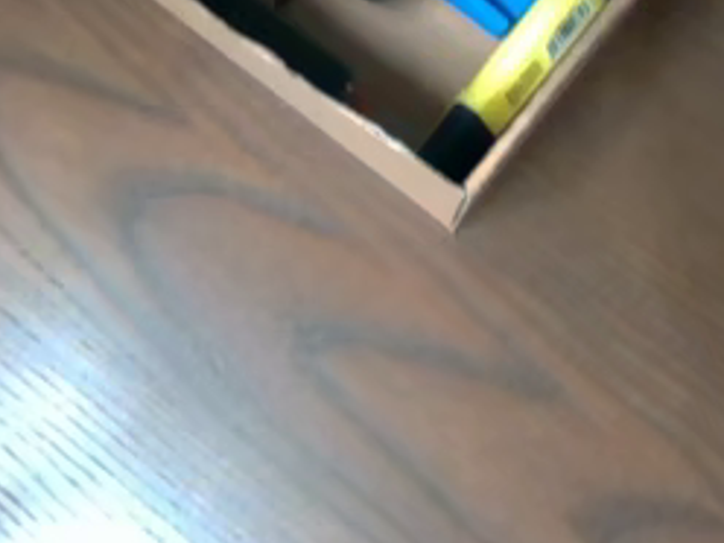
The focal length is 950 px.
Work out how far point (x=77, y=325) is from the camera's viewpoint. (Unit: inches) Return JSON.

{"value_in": 15.8}

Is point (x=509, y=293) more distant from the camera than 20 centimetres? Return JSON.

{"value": true}

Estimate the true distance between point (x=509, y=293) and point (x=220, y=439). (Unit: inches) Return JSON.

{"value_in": 5.3}

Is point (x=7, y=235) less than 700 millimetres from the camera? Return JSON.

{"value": true}

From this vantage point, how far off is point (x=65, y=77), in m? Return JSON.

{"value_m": 0.410}

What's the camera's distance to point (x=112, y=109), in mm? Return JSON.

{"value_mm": 408}

